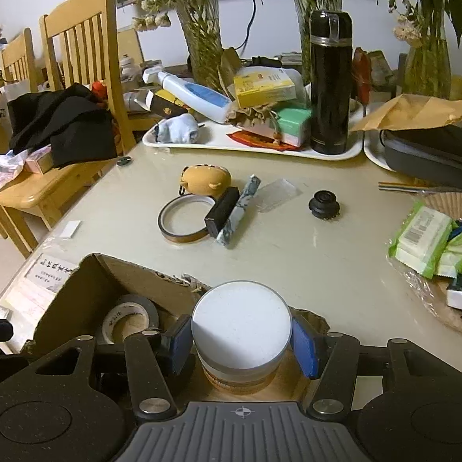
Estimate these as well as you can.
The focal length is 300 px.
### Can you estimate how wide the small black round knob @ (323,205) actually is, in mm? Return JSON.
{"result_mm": 36}

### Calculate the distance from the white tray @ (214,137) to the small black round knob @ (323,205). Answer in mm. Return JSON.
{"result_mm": 291}

